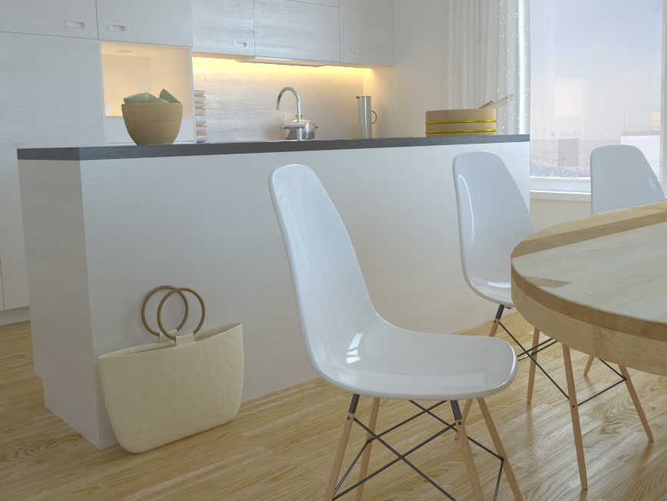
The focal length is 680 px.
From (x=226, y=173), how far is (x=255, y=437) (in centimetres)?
90

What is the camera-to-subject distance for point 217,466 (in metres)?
2.07

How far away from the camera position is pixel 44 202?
236 centimetres

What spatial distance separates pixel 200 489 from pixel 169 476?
131mm

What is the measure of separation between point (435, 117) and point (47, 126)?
6.87ft

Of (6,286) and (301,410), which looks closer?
(301,410)

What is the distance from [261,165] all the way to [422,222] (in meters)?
0.93

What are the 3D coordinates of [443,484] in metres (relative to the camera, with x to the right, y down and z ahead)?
(0.30, 0.64, 1.91)

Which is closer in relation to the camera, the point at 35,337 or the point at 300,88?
the point at 35,337

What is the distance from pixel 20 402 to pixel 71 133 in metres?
1.71

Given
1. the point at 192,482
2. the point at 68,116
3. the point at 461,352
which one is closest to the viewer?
the point at 461,352

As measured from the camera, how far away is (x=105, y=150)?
212 cm

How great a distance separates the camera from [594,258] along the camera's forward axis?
123 centimetres

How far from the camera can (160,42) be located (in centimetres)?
409

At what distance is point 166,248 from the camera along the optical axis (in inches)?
90.2

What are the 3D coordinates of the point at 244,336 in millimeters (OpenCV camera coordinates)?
(-326, 314, 2534)

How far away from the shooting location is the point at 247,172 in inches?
97.0

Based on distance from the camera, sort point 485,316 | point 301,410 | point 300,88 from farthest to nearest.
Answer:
1. point 300,88
2. point 485,316
3. point 301,410

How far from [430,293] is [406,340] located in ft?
5.10

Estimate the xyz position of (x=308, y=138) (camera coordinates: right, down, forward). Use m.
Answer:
(-0.19, -0.87, 5.29)

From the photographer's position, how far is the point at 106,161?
2126mm

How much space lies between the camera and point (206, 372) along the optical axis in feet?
7.46

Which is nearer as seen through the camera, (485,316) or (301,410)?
(301,410)
